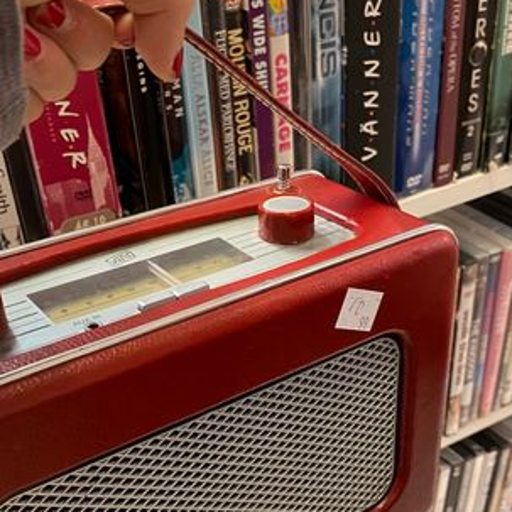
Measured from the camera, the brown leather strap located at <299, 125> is sixty-four centimetres away.
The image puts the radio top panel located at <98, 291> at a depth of sixty-one centimetres.
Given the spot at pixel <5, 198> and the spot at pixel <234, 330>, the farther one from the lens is the spot at pixel <5, 198>.
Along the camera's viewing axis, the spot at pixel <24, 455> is fifty-four centimetres out.
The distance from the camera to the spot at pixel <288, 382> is sixty-one centimetres.
